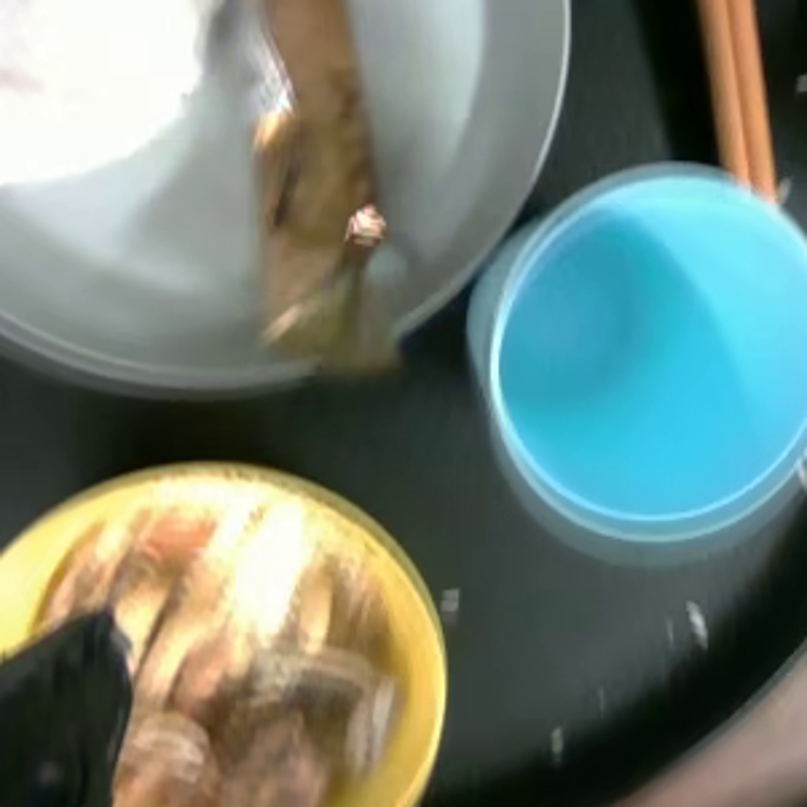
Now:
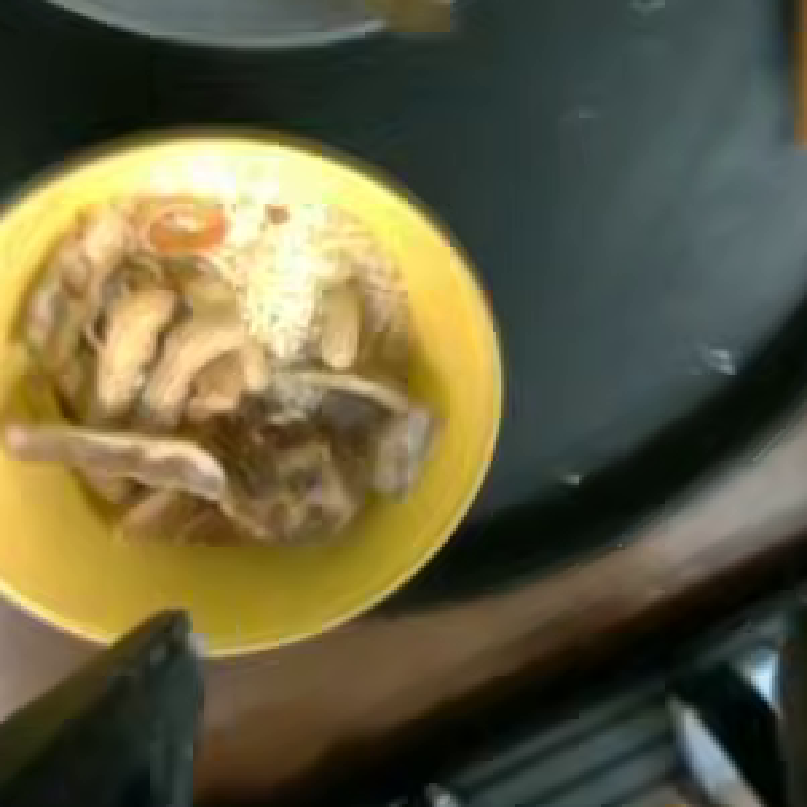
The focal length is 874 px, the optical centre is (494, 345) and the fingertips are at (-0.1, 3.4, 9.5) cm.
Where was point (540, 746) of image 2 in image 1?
out of view
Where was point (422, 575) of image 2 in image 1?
out of view
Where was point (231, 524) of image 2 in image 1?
[212, 803]
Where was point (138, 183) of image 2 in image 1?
[141, 500]
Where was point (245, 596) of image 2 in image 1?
out of view
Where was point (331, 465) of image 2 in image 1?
[299, 746]
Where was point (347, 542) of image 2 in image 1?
out of view
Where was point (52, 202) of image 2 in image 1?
[73, 517]
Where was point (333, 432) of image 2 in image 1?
[308, 712]
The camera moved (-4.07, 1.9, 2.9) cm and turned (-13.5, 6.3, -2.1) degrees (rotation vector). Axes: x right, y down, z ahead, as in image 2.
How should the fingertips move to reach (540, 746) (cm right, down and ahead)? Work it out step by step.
Same point in image 1: out of view, so can't triangulate
Estimated depth ≈ 29.4 cm
Right of the camera = (x − centre x) × depth / focal length = (540 − 494) × 29.4 / 874 = 1.5 cm
Down from the camera = (y − centre y) × depth / focal length = (746 − 345) × 29.4 / 874 = 13.5 cm
From the fingertips = (right, down, depth) − fingertips = (1.5, 13.5, 29.4) − (-0.1, 3.4, 9.5) = (1.6, 10.1, 19.9) cm
Would closing now pinch that exact spot? no
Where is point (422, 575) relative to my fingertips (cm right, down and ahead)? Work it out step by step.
Same point in image 1: out of view, so can't triangulate
Estimated depth ≈ 26.0 cm
Right of the camera = (x − centre x) × depth / focal length = (422 − 494) × 26.0 / 874 = -2.1 cm
Down from the camera = (y − centre y) × depth / focal length = (575 − 345) × 26.0 / 874 = 6.8 cm
From the fingertips = (right, down, depth) − fingertips = (-2.1, 6.8, 26.0) − (-0.1, 3.4, 9.5) = (-2.0, 3.4, 16.5) cm
Would closing now pinch that exact spot? no
